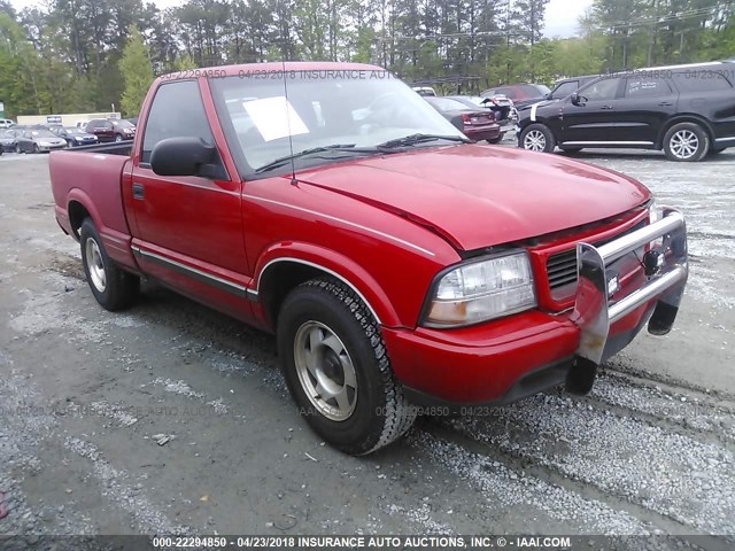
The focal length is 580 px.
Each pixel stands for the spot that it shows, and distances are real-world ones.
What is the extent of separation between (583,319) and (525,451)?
0.81 metres

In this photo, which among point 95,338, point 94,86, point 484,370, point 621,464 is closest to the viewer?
point 484,370

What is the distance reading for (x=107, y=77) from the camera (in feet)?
233

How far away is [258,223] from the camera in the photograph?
2910 mm

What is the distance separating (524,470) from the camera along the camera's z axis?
103 inches

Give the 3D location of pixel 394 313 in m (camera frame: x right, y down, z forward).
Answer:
(0.11, 0.15, 2.31)

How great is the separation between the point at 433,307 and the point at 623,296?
92 centimetres

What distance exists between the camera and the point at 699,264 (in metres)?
5.23

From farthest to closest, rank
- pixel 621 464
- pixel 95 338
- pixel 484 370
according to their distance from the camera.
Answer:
pixel 95 338 → pixel 621 464 → pixel 484 370

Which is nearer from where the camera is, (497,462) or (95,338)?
(497,462)

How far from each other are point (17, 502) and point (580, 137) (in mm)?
11928

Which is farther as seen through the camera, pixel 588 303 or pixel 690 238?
pixel 690 238

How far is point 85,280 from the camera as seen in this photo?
595 centimetres

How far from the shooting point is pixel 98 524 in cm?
244

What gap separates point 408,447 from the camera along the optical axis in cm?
285

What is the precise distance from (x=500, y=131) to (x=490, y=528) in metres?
15.4

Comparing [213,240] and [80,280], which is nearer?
[213,240]

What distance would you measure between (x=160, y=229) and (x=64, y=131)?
119 feet

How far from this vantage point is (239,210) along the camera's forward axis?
302 centimetres

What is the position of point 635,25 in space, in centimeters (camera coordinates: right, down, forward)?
(2486, -2315, 5350)

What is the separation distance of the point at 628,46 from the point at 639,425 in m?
61.8

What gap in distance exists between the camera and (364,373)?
97.8 inches

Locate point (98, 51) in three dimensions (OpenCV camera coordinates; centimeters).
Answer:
(-3552, -2961, 7612)
